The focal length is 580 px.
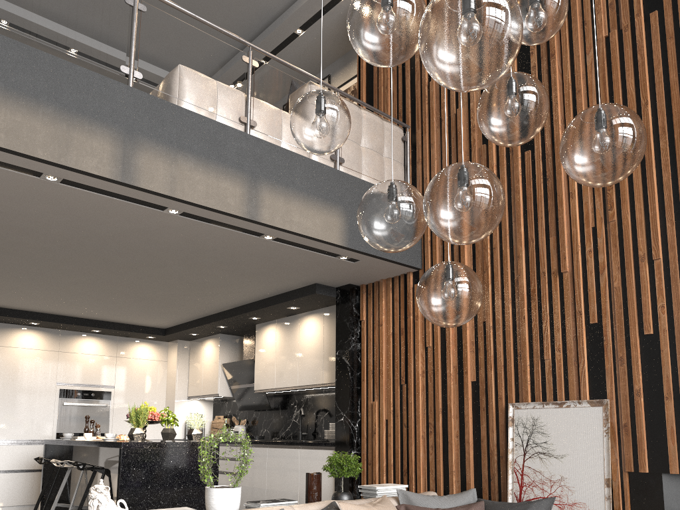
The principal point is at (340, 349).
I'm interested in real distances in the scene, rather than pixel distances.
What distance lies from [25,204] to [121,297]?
8.34 ft

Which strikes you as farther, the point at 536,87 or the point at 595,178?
the point at 536,87

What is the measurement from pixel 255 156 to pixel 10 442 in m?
5.15

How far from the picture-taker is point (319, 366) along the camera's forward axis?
6072 millimetres

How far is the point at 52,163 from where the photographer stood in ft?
10.2

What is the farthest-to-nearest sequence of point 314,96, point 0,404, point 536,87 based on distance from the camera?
point 0,404 → point 536,87 → point 314,96

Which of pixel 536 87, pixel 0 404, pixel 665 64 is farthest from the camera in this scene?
pixel 0 404

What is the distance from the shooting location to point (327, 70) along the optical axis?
7215 millimetres

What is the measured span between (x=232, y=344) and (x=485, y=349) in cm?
423

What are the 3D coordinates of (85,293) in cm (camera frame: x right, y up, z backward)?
(-262, 58, -597)

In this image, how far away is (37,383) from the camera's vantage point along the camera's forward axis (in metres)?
7.26

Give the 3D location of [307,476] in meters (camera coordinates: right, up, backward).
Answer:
(-0.22, -0.86, -3.93)

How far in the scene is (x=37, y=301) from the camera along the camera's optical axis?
6.34 metres

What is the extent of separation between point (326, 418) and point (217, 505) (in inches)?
127

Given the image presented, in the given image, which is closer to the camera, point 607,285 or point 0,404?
point 607,285

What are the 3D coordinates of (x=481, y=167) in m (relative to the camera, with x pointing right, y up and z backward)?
(0.40, 0.51, -1.64)

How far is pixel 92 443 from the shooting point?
17.2ft

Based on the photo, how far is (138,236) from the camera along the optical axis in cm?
424

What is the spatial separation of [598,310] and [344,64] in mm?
4740

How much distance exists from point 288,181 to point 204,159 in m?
0.67

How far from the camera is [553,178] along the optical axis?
4.18 m

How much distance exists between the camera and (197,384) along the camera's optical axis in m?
8.05

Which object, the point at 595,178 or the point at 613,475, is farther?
the point at 613,475
